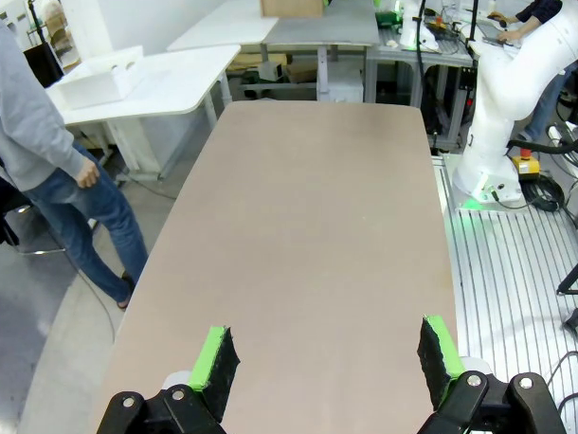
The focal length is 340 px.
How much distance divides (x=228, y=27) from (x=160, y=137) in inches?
34.75

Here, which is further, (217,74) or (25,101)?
(217,74)

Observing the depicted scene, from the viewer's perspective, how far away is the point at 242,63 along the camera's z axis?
2.605 metres

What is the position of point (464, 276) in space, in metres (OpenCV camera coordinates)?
(0.416, 0.138, 0.733)

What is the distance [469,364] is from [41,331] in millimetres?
2124

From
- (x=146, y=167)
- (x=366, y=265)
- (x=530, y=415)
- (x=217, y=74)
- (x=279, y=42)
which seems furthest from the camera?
(x=146, y=167)

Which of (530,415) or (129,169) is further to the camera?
(129,169)

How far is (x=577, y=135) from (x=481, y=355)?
0.895 metres

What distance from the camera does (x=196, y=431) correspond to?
77 millimetres

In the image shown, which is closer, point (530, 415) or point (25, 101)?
point (530, 415)

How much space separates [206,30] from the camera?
2.035m

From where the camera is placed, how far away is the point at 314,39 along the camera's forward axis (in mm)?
1708

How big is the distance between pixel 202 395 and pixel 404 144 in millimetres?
859

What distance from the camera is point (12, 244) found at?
72.01 inches

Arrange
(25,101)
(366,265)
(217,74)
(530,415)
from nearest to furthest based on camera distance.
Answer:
1. (530,415)
2. (366,265)
3. (25,101)
4. (217,74)

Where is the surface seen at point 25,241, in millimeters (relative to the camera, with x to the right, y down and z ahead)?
(-1952, 163, 2006)

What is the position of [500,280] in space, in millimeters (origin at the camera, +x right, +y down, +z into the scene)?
(512, 152, 712)

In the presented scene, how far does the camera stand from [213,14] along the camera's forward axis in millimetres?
2350

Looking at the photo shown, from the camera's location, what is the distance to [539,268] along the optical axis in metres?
0.715

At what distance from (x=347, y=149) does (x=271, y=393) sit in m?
0.605

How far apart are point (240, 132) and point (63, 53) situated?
208.8cm

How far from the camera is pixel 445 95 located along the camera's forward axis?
7.384ft

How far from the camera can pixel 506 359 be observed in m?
0.582
